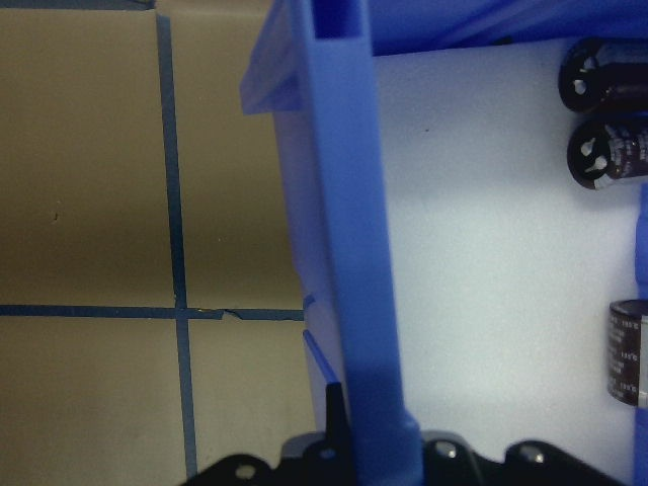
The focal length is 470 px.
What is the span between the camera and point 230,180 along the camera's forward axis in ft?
1.215

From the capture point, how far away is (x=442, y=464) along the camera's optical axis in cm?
10.9

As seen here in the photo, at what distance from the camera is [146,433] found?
425 millimetres

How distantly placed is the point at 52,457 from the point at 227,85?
0.372 metres

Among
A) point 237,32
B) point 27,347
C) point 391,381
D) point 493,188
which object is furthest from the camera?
point 27,347

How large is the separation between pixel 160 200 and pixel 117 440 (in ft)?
0.750

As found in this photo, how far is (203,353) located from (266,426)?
9.0 centimetres

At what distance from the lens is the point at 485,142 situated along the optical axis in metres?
0.207

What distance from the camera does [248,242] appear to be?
0.383 metres

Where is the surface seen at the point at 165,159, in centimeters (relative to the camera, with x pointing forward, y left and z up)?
(36.6, 12.7, 6.5)

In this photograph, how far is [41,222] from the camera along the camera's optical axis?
37.6 cm

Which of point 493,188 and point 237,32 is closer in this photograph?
point 493,188

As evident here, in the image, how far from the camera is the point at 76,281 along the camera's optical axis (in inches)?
15.32

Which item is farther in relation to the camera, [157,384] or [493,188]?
[157,384]

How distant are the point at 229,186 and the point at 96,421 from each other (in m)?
0.249

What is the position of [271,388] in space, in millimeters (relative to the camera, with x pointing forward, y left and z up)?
(415, 50, -129)

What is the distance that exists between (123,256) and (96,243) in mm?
23

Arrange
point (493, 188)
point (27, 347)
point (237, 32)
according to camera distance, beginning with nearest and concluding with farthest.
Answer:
point (493, 188)
point (237, 32)
point (27, 347)

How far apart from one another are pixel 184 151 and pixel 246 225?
74 millimetres

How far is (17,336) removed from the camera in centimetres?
40.0

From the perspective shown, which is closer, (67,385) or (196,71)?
(196,71)

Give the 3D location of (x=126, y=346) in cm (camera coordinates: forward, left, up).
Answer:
(40.4, 17.4, -9.0)

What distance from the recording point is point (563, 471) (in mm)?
103
